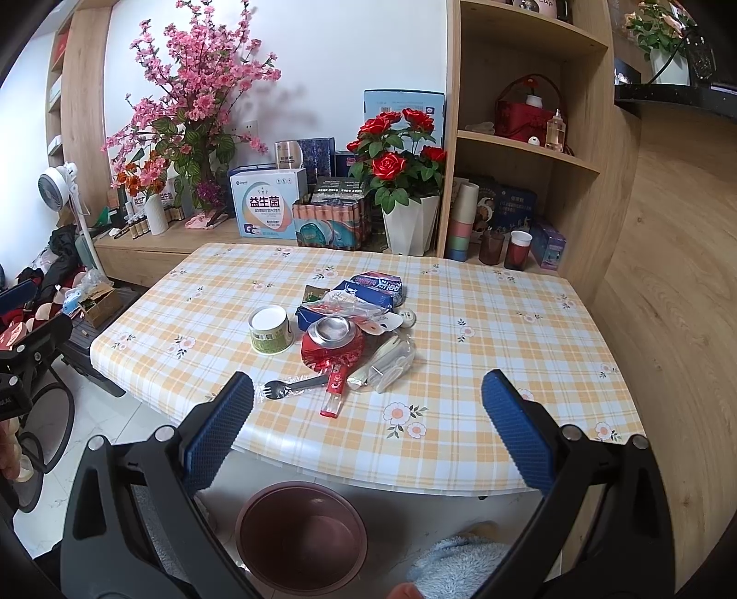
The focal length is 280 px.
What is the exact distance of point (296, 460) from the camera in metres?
0.331

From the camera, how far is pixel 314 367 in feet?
1.399

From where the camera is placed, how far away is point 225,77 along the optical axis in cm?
64.5

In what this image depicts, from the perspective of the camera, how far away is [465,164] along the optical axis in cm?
90.0

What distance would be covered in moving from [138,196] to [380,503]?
1.905 meters

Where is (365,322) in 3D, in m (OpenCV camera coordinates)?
(-0.007, 0.043, 0.453)

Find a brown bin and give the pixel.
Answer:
[302,537]

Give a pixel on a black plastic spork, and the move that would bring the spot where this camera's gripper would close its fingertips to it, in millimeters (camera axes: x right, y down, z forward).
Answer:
(288, 387), offset (-126, 107, 282)

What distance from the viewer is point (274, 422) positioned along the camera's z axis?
1.205 feet

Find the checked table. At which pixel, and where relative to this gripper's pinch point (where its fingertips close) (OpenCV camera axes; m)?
[484, 443], offset (0.162, 0.173, 0.211)

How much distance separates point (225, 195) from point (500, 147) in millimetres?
1126

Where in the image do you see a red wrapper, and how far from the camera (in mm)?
[335,392], 399 mm

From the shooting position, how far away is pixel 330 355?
0.423 meters

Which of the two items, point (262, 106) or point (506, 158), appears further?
point (262, 106)

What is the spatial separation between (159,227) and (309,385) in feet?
4.113

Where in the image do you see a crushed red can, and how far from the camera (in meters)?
(333, 343), 0.379 meters

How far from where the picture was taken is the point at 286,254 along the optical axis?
0.793m

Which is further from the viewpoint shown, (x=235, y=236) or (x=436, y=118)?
(x=235, y=236)

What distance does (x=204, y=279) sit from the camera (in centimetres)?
68.1

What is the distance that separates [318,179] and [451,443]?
0.885m

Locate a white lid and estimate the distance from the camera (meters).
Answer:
(269, 315), 0.492 meters

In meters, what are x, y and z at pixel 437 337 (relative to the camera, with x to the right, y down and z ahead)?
(0.129, 0.080, 0.519)

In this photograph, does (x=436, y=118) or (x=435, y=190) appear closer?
(x=435, y=190)
